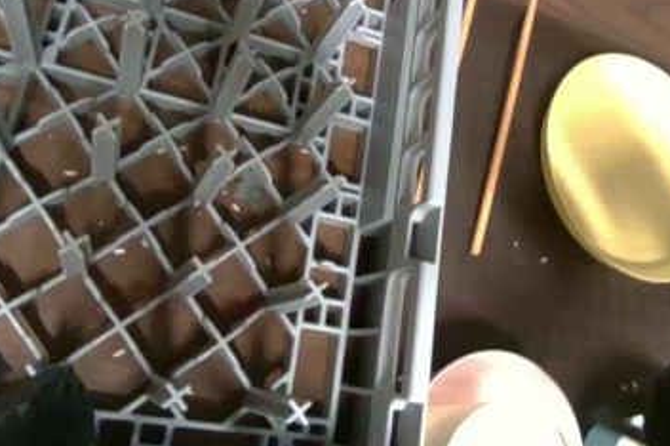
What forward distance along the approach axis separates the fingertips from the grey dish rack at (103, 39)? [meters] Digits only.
0.280
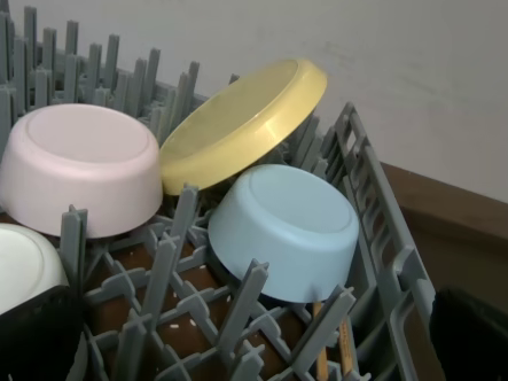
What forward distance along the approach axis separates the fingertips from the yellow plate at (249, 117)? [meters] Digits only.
0.210
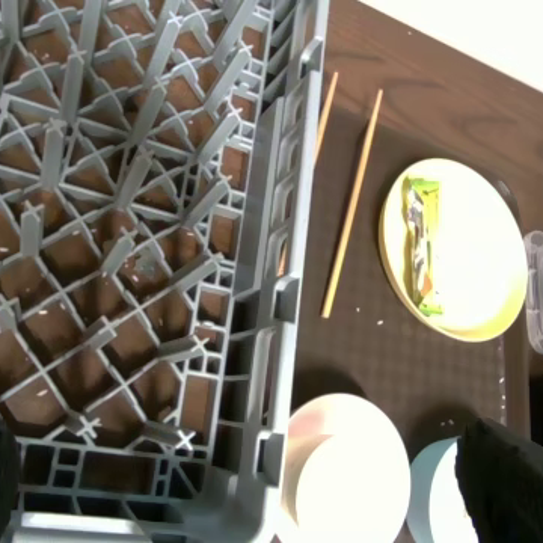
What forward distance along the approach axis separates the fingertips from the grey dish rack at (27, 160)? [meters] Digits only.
0.279
